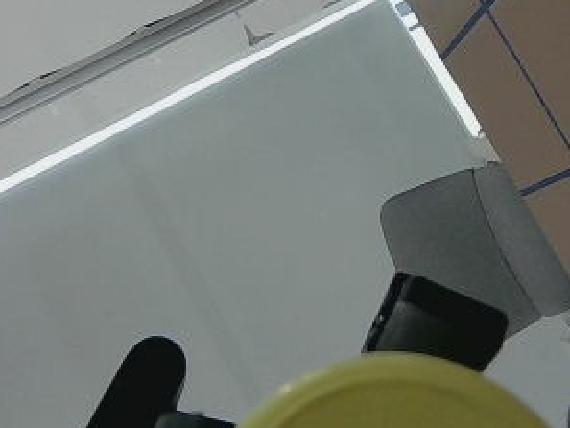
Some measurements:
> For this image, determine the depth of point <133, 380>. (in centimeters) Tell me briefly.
From the viewpoint of this photo, point <133, 380> is 31.0 centimeters away.
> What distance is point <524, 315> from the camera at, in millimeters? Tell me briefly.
Looking through the camera, point <524, 315> is about 2094 millimeters away.
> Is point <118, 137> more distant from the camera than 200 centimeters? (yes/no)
Yes
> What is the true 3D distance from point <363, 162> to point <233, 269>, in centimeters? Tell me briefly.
The distance of point <363, 162> from point <233, 269> is about 49.7 centimeters.
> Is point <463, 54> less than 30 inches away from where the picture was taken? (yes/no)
No
